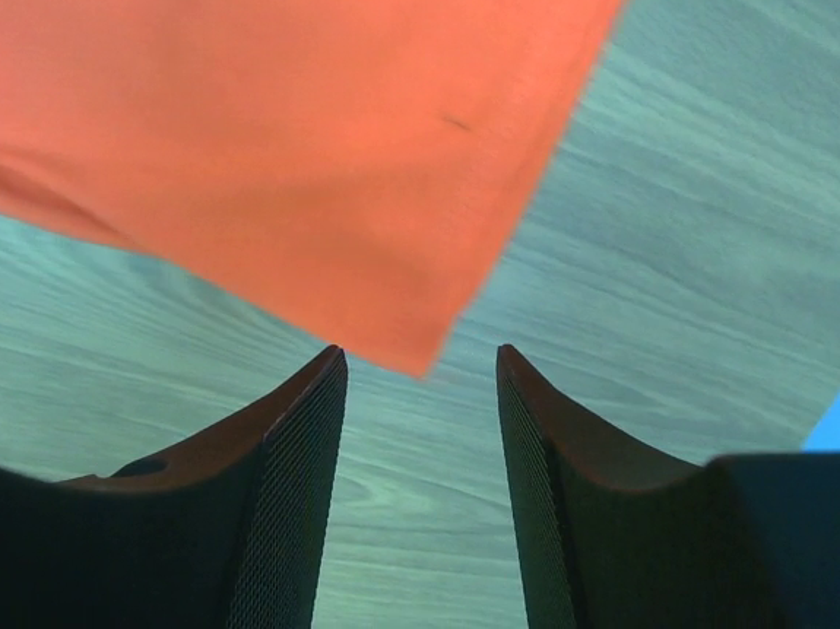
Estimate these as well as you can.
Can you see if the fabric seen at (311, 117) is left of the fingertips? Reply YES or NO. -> YES
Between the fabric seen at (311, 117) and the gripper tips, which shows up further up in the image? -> the fabric seen at (311, 117)
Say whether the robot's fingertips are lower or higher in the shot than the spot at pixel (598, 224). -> lower
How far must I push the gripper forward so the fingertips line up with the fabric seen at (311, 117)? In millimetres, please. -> 80
